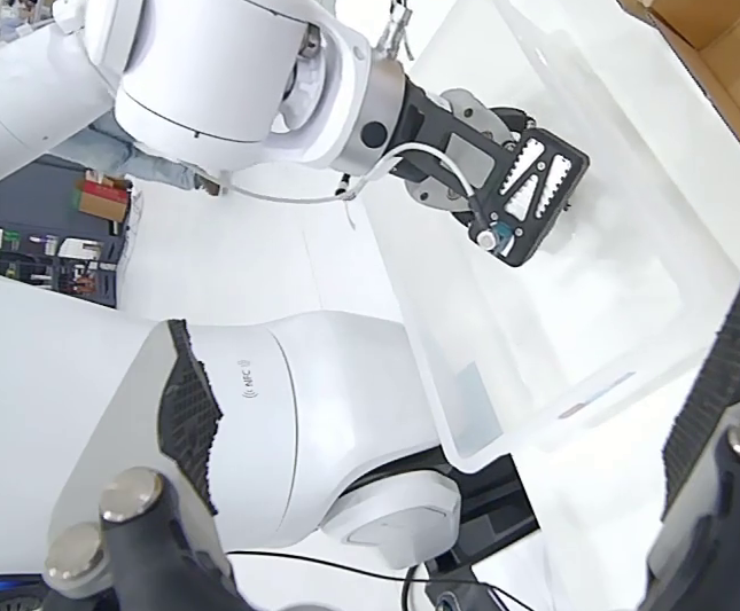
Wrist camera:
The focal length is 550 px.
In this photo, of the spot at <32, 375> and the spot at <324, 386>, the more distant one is the spot at <324, 386>.
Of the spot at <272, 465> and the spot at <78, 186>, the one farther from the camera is the spot at <78, 186>.
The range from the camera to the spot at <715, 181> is 31.2 centimetres.
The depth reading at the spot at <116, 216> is 441.1 centimetres.
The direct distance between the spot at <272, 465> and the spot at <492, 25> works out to 39.8 centimetres.
